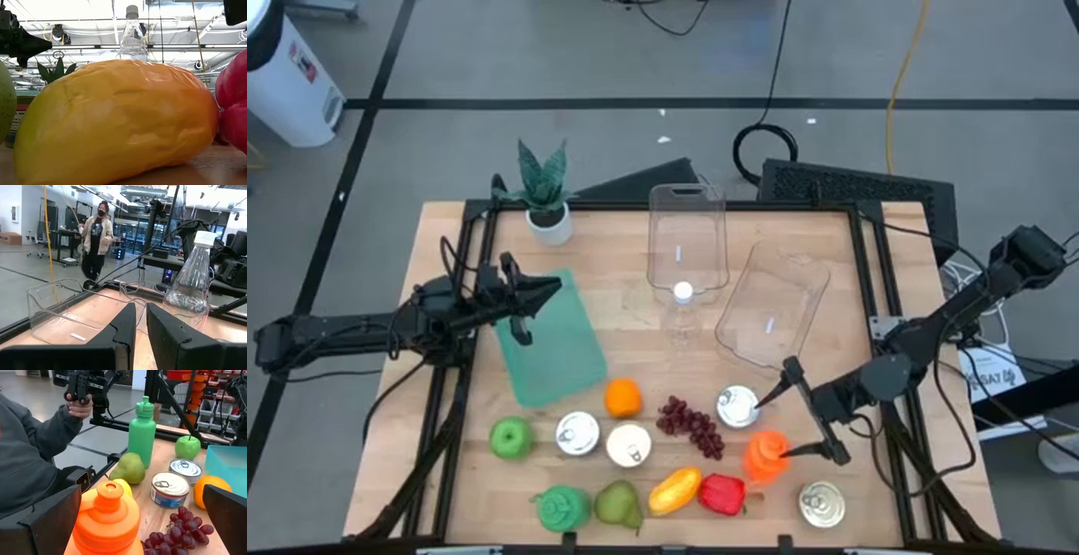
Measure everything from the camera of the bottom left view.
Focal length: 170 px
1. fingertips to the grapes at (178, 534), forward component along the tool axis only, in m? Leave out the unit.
0.106
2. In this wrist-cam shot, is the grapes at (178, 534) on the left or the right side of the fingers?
right
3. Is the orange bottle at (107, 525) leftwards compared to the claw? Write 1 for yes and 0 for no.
1
